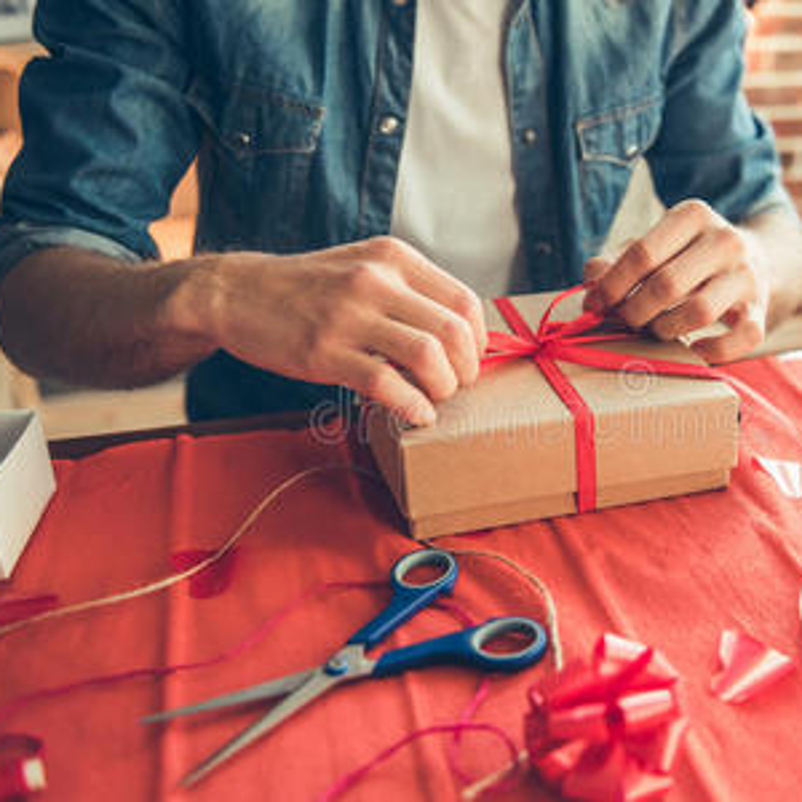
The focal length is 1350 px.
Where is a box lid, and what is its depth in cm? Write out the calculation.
Location: (541, 429)
Opposite edges: (378, 455), (736, 399)
Size in the image = √((736 − 378)² + (455 − 399)²) = 362 px
Physical size ≈ 18.8 cm
Distance from the camera = focal length × physical size / size in the image = 1350 × 18.8 / 362 = 70.1 cm
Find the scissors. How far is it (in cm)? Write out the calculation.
Location: (378, 666)
Opposite edges: (143, 720), (527, 618)
Size in the image = √((527 − 143)² + (720 − 618)²) = 397 px
Physical size ≈ 17.9 cm
Distance from the camera = focal length × physical size / size in the image = 1350 × 17.9 / 397 = 60.9 cm
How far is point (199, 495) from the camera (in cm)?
74.5
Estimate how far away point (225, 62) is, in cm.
90.6
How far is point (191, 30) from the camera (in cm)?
89.8
